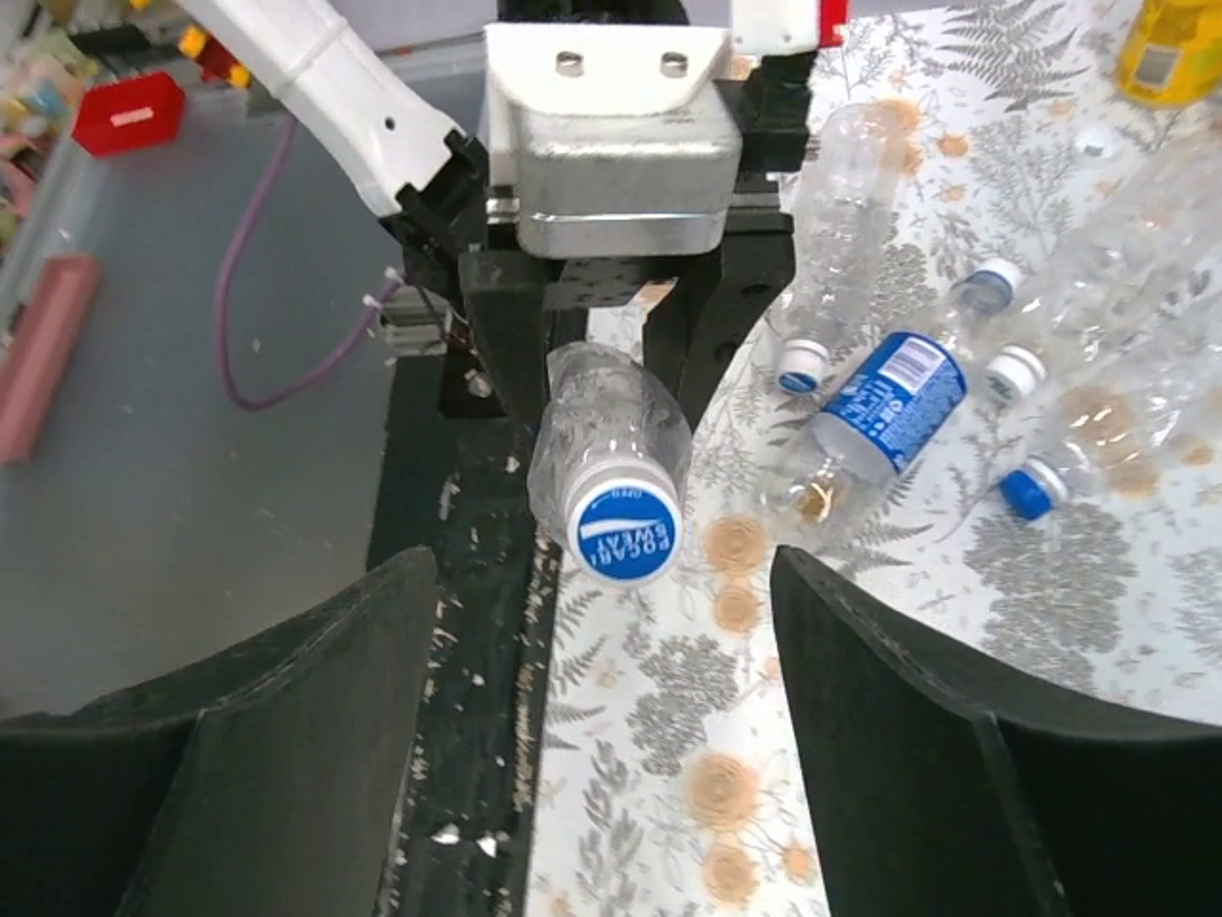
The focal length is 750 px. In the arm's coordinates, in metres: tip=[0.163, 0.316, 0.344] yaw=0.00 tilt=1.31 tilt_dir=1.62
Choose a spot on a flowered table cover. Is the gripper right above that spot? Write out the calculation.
Flowered table cover: at (673, 812)
Where the gripper would land: (717, 728)
Offset right in the picture ≈ -0.028 m
Offset up in the picture ≈ -0.046 m
Picture right, in the arm's axes = (cos(yaw), sin(yaw)) = (cos(0.00), sin(0.00)) = (1.000, 0.000)
Picture up, in the arm's axes = (-sin(yaw), cos(yaw)) = (0.000, 1.000)
Move = offset right × picture right + offset up × picture up = -0.028 × (1.000, 0.000) + (-0.046) × (0.000, 1.000) = (-0.028, -0.046) m
Target = tip + move = (0.163, 0.316) + (-0.028, -0.046) = (0.135, 0.270) m
Length of the move = √((-0.028)² + (-0.046)²) = 0.054 m
Lined up (within 0.02 m)? 0.054 ≥ 0.02, so no
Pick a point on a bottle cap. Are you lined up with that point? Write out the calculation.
Bottle cap: at (804, 363)
Where the gripper would land: (717, 728)
Offset right in the picture ≈ 0.069 m
Offset up in the picture ≈ 0.209 m
Picture right, in the arm's axes = (cos(yaw), sin(yaw)) = (cos(0.00), sin(0.00)) = (1.000, 0.000)
Picture up, in the arm's axes = (-sin(yaw), cos(yaw)) = (0.000, 1.000)
Move = offset right × picture right + offset up × picture up = 0.069 × (1.000, 0.000) + 0.209 × (0.000, 1.000) = (0.069, 0.209) m
Target = tip + move = (0.163, 0.316) + (0.069, 0.209) = (0.232, 0.525) m
Length of the move = √(0.069² + 0.209²) = 0.220 m
Lined up (within 0.02 m)? 0.220 ≥ 0.02, so no
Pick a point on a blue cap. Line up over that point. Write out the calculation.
Blue cap: at (1020, 486)
Where the gripper would land: (717, 728)
Offset right in the picture ≈ 0.183 m
Offset up in the picture ≈ 0.125 m
Picture right, in the arm's axes = (cos(yaw), sin(yaw)) = (cos(0.00), sin(0.00)) = (1.000, 0.000)
Picture up, in the arm's axes = (-sin(yaw), cos(yaw)) = (0.000, 1.000)
Move = offset right × picture right + offset up × picture up = 0.183 × (1.000, 0.000) + 0.125 × (0.000, 1.000) = (0.183, 0.125) m
Target = tip + move = (0.163, 0.316) + (0.183, 0.125) = (0.346, 0.441) m
Length of the move = √(0.183² + 0.125²) = 0.222 m
Already lined up (within 0.02 m)? 0.222 ≥ 0.02, so no
